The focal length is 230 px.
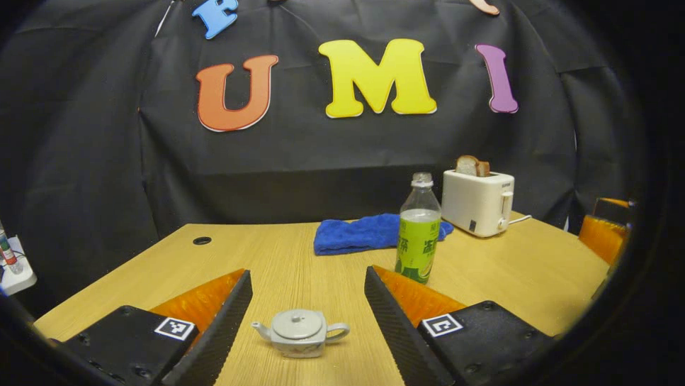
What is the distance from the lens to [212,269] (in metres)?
0.369

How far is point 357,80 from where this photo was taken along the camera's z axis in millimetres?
582

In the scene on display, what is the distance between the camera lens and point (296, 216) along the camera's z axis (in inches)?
25.37

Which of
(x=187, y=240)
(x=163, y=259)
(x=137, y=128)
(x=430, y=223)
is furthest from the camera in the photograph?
(x=137, y=128)

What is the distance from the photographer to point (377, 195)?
24.78 inches

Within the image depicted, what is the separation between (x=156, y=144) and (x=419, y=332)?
35.21 inches

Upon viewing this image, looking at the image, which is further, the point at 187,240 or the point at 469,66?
the point at 469,66

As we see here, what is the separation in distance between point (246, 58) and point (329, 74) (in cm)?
30.4

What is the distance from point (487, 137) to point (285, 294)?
716 mm

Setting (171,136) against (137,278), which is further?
(171,136)

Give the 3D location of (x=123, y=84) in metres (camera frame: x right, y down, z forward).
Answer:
(-0.776, -0.449, 0.428)

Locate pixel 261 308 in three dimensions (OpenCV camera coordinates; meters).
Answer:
(-0.110, 0.195, 0.277)

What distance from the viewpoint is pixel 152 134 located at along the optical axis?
570 mm

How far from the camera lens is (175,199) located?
625 millimetres

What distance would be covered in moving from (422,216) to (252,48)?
2.529ft

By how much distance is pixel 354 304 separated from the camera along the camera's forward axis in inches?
11.68

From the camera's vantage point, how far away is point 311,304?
0.967ft

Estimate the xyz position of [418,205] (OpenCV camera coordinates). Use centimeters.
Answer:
(9.7, 1.9, 27.7)

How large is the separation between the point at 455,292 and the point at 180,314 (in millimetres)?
352

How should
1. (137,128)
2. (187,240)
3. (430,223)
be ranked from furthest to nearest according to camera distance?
(137,128) > (187,240) > (430,223)

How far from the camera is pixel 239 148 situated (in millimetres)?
607

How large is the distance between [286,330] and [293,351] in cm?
3.4

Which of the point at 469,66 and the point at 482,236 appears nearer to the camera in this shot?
the point at 482,236
